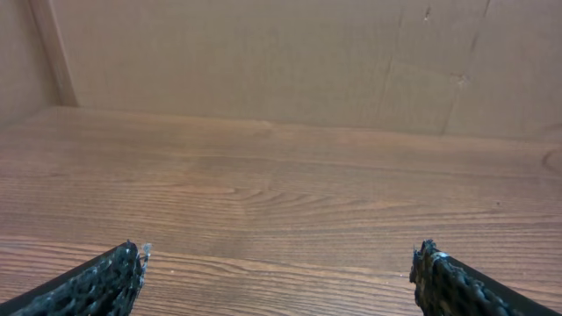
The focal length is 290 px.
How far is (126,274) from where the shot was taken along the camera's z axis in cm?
8.6

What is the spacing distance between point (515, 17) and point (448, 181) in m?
0.33

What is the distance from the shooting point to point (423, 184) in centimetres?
44.1

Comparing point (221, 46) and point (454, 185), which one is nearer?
point (454, 185)

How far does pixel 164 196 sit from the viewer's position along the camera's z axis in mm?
389

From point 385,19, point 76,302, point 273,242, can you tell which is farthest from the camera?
point 385,19

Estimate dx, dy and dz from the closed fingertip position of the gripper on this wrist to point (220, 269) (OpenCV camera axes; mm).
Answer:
(-62, 79, 196)

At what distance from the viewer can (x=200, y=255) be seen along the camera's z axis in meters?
0.30

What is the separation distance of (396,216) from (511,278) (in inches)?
5.12

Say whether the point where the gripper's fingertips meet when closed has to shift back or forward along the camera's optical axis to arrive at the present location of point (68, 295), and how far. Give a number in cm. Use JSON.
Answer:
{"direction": "back", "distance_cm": 3.1}

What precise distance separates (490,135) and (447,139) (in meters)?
0.11

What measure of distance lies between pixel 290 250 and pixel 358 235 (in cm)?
8.7

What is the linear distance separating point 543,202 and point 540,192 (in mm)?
27

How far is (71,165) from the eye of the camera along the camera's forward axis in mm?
442

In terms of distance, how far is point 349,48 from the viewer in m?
0.55

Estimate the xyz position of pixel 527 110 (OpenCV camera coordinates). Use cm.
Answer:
(50.1, -10.0, 57.7)

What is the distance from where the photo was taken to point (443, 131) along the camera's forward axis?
611 mm

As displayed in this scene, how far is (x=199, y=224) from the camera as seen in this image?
1.133 feet

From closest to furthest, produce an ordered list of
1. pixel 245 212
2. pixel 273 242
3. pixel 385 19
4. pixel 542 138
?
pixel 273 242 < pixel 245 212 < pixel 385 19 < pixel 542 138

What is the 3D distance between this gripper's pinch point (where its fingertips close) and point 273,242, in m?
0.24

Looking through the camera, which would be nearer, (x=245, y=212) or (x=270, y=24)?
(x=245, y=212)

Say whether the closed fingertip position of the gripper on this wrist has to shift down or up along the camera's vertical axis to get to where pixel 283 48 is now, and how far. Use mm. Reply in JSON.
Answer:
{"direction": "up", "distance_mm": 249}

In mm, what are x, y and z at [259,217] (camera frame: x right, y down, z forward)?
(-29, 73, 361)

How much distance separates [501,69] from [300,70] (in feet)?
1.27

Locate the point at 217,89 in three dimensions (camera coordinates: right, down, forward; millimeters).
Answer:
(-138, -148, 603)

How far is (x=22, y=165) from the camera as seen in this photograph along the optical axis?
0.44 metres
